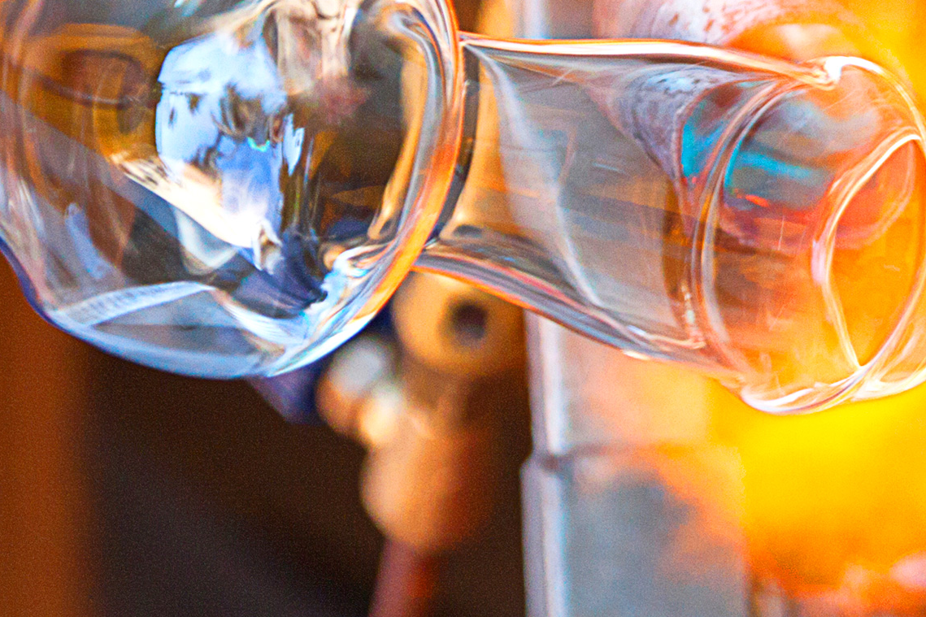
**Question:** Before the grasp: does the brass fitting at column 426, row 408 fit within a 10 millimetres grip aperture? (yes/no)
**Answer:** No.

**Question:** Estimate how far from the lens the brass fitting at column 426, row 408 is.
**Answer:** Roughly 330 millimetres.

